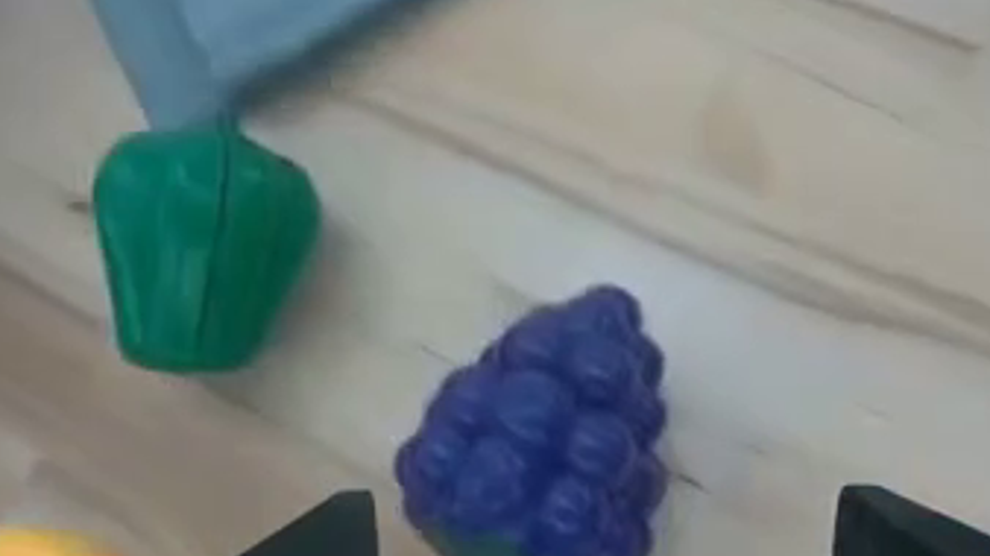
### Picture this frame reflected across its vertical center line. On which side of the green pepper located at (203, 253), right or left, does the purple grapes located at (540, 449) land?
left

### Which direction should the green pepper located at (203, 253) be nudged, left or right, to bring it sideways toward the purple grapes located at (540, 449) in the picture?
right

### Scanning the photo from top to bottom, which of the green pepper located at (203, 253) or the purple grapes located at (540, 449) would you reach last?
the purple grapes

